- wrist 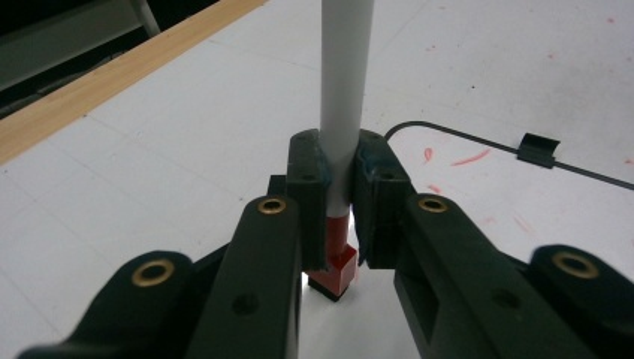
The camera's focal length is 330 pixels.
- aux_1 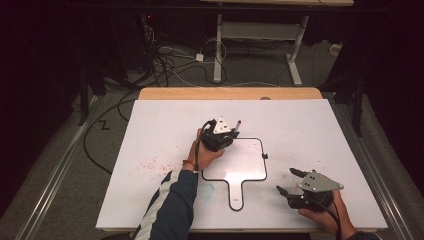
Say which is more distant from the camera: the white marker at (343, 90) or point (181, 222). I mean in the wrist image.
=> point (181, 222)
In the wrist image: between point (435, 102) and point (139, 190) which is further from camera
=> point (435, 102)
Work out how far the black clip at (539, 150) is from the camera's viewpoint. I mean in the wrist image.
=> 16.8 centimetres
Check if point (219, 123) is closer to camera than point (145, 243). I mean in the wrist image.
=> no
